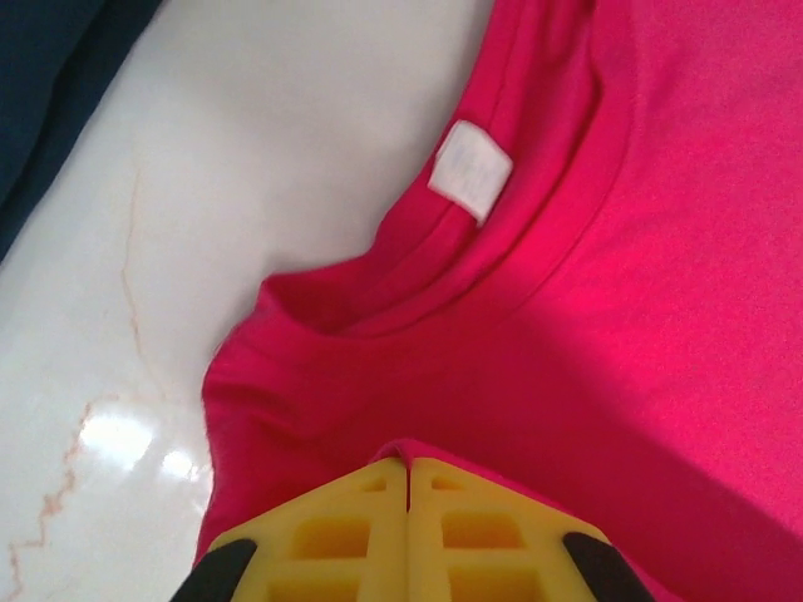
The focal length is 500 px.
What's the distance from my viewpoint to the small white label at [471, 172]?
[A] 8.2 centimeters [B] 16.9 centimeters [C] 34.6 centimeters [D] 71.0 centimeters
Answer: [B]
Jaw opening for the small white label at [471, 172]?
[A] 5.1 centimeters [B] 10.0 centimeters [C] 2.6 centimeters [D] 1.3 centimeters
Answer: [C]
